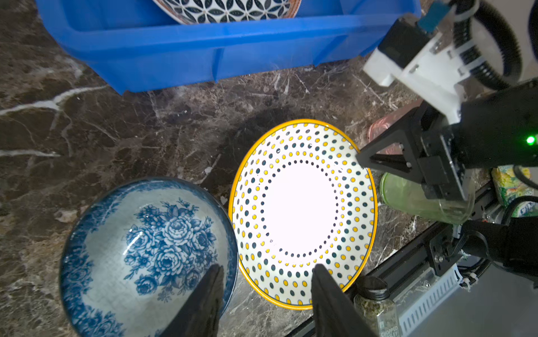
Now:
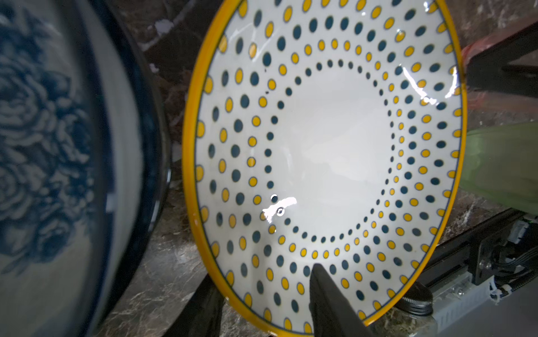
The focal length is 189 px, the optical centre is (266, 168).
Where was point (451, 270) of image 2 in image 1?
[415, 267]
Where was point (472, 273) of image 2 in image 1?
[433, 267]
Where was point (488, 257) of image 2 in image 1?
[440, 252]
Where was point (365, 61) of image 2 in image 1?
[309, 157]
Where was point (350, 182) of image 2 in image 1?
[316, 222]
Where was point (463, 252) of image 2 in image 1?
[421, 252]
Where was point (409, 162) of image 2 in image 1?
[349, 202]
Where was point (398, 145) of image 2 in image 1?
[340, 194]
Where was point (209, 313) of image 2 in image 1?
on the gripper
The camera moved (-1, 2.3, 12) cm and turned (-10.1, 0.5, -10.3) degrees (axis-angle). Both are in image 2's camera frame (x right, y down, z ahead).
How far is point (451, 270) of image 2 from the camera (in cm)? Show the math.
In image 1: (415, 267)
Lens distortion: small, but non-square pixels can throw off triangulation
Estimated depth ≈ 25.6 cm
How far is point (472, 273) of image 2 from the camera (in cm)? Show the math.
In image 1: (433, 267)
Lens distortion: small, but non-square pixels can throw off triangulation
Estimated depth ≈ 26.6 cm
